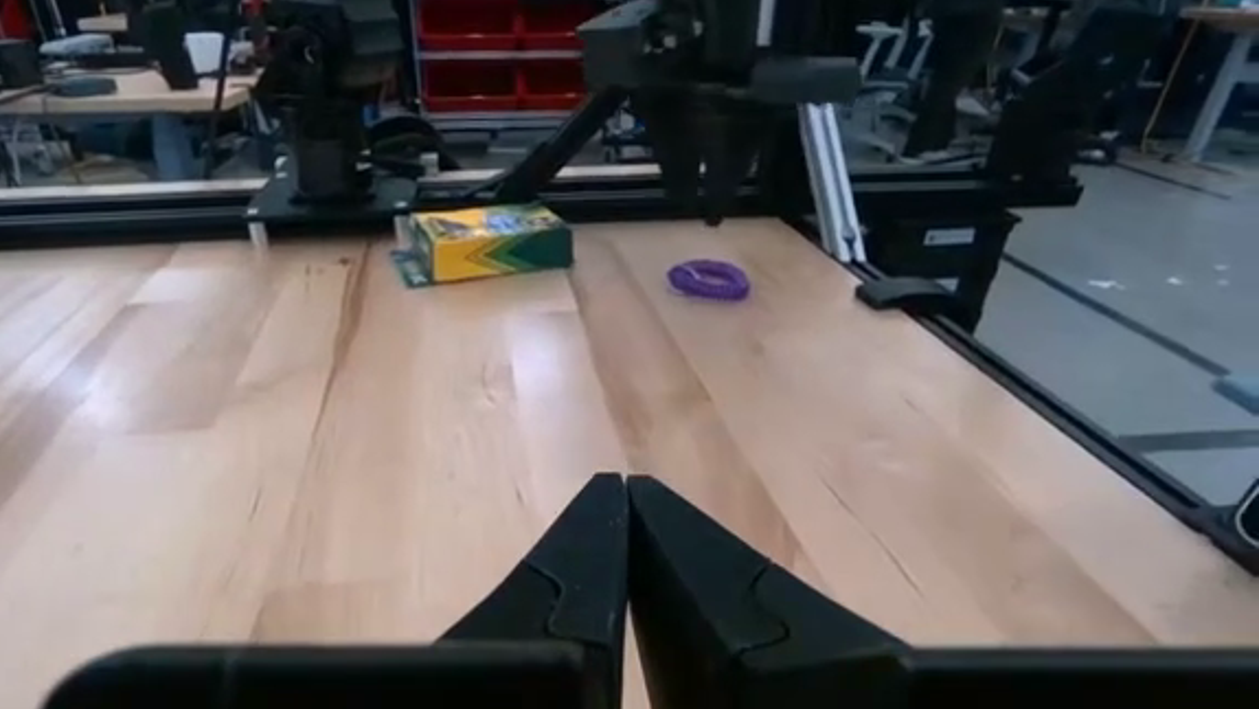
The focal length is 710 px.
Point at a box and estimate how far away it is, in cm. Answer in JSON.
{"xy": [496, 240], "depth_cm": 46.6}
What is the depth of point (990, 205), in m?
0.610
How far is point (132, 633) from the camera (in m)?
0.220
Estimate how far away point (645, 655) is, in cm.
9.0
